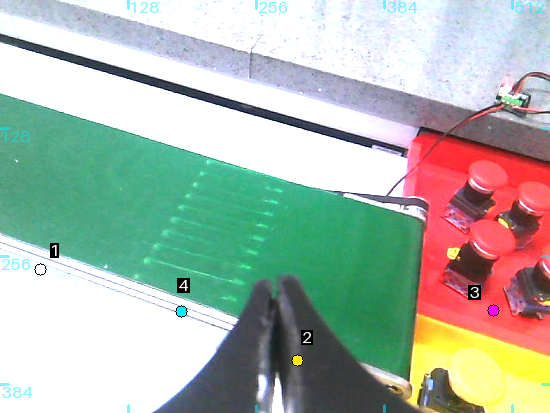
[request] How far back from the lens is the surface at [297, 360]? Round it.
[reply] 7cm
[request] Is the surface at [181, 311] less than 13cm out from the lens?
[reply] nope
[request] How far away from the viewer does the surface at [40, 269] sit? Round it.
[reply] 39cm
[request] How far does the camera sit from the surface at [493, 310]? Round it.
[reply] 40cm
